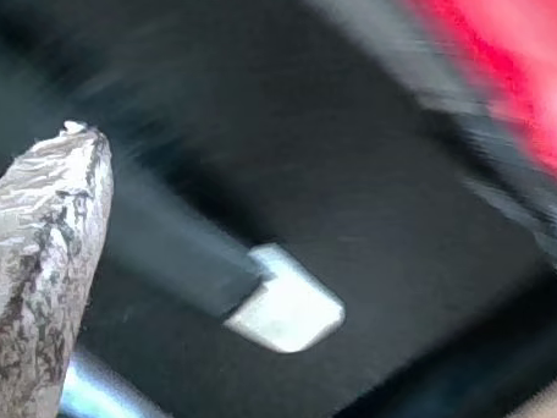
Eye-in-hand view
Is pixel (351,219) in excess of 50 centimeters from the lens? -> nope
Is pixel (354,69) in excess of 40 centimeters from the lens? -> nope
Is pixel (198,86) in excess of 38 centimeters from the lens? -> nope
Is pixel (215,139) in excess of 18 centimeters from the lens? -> yep
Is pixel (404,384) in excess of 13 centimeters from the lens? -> yep
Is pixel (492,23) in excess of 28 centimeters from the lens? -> nope
